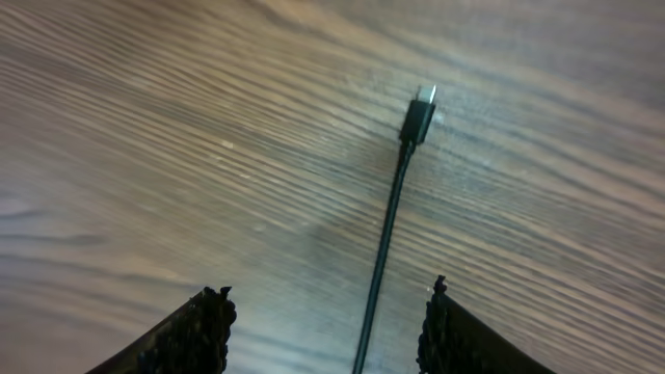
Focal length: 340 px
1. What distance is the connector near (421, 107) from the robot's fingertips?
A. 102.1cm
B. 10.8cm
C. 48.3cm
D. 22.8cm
B
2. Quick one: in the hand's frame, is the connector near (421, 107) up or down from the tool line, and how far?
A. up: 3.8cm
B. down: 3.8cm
A
